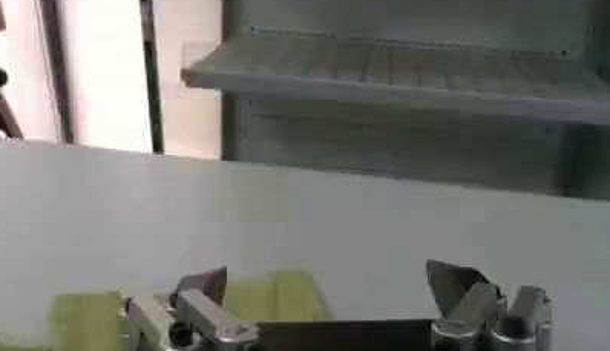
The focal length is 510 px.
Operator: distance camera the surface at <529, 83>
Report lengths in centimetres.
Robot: 102.5 centimetres
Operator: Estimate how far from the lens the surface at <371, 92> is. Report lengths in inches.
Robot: 38.2 inches
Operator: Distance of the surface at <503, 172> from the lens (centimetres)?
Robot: 135.5 centimetres
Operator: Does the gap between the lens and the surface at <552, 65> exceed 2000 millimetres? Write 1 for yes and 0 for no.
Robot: 0
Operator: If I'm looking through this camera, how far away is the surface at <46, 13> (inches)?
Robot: 65.9 inches
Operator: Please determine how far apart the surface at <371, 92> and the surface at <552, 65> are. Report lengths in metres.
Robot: 0.504 metres
